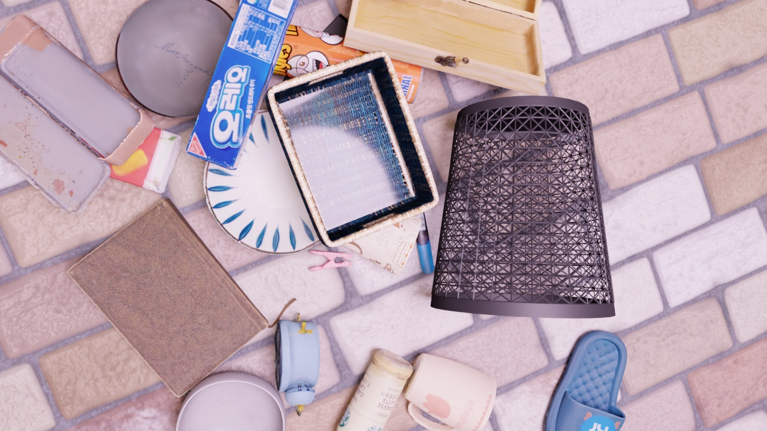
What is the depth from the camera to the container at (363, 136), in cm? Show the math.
Opposite edges: (324, 67), (383, 228)
Physical size across the view ≈ 19.8 cm
Size in the image = √((383 − 324)² + (228 − 67)²) = 171 px
Focal length ≈ 550 px
Depth = focal length × physical size / size in the image = 550 × 19.8 / 171 = 63.7 cm
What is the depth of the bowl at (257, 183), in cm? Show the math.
Opposite edges: (258, 114), (310, 247)
Physical size across the view ≈ 18.1 cm
Size in the image = √((310 − 258)² + (247 − 114)²) = 143 px
Depth = focal length × physical size / size in the image = 550 × 18.1 / 143 = 69.6 cm
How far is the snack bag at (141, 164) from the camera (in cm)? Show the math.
Opposite edges: (156, 128), (137, 186)
Physical size across the view ≈ 7.6 cm
Size in the image = √((156 − 137)² + (186 − 128)²) = 61 px
Depth = focal length × physical size / size in the image = 550 × 7.6 / 61 = 68.5 cm
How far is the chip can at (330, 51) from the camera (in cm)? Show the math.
Opposite edges: (280, 48), (420, 81)
Physical size across the view ≈ 18.0 cm
Size in the image = √((420 − 280)² + (81 − 48)²) = 144 px
Depth = focal length × physical size / size in the image = 550 × 18.0 / 144 = 68.8 cm
